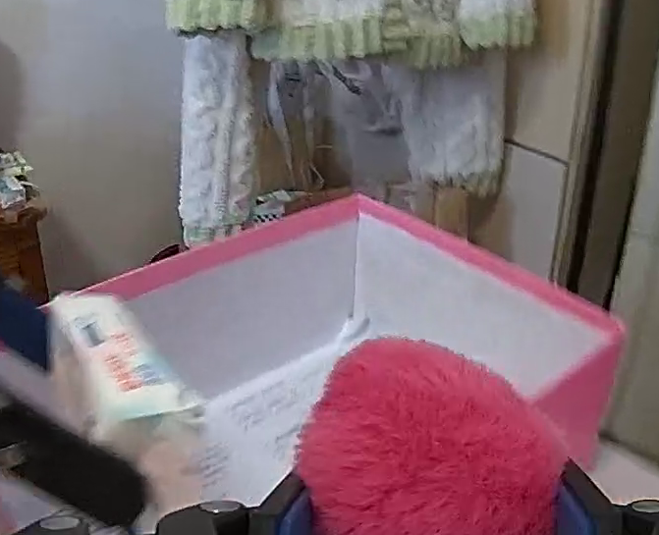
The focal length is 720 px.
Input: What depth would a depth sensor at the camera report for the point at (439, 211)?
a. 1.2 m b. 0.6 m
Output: a. 1.2 m
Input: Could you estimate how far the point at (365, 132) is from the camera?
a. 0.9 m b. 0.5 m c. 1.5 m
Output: c. 1.5 m
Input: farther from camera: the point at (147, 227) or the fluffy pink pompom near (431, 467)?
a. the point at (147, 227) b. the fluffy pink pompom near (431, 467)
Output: a. the point at (147, 227)
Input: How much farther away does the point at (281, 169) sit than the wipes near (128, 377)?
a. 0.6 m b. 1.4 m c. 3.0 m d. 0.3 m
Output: b. 1.4 m
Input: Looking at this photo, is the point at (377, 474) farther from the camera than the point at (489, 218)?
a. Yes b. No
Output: b. No
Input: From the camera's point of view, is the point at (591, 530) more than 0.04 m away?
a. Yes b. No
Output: a. Yes
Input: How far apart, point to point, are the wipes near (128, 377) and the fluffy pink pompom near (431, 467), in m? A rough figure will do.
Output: 0.1 m.
